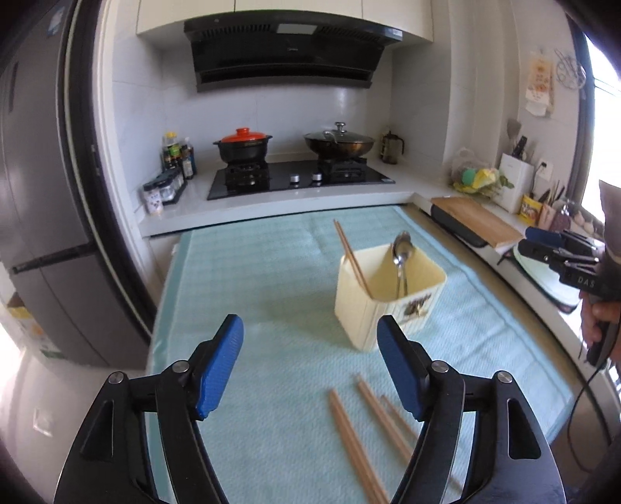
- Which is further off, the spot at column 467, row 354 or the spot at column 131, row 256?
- The spot at column 131, row 256.
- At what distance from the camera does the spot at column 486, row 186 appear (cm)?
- 80 centimetres.
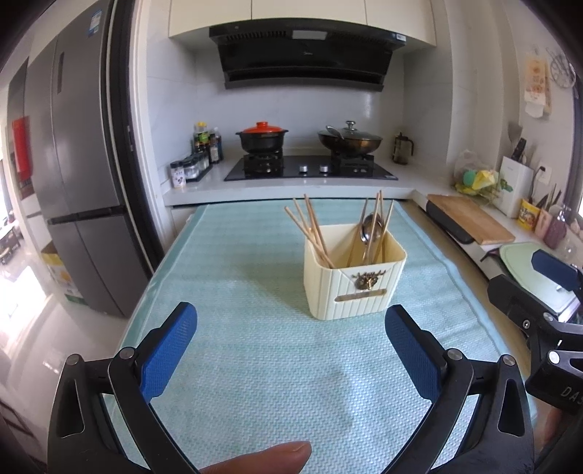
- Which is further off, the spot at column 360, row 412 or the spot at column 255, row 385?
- The spot at column 255, row 385.
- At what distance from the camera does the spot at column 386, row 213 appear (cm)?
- 74 centimetres.
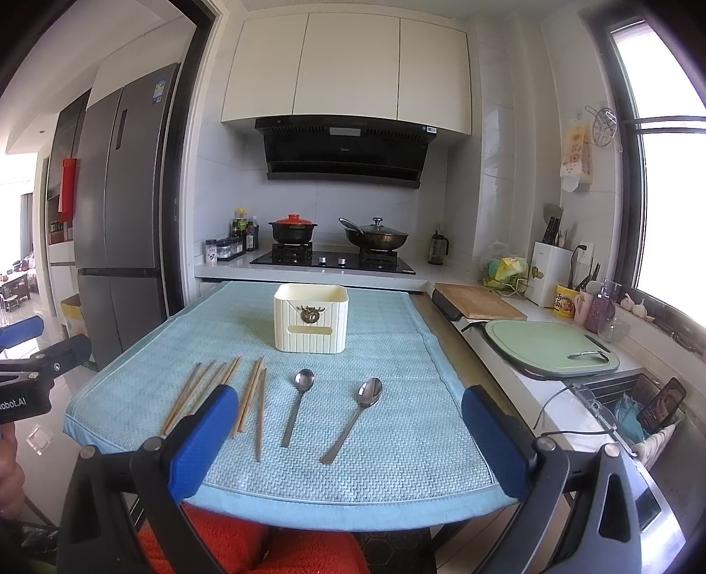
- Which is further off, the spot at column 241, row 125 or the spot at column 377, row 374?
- The spot at column 241, row 125.
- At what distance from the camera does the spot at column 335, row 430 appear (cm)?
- 38 centimetres.
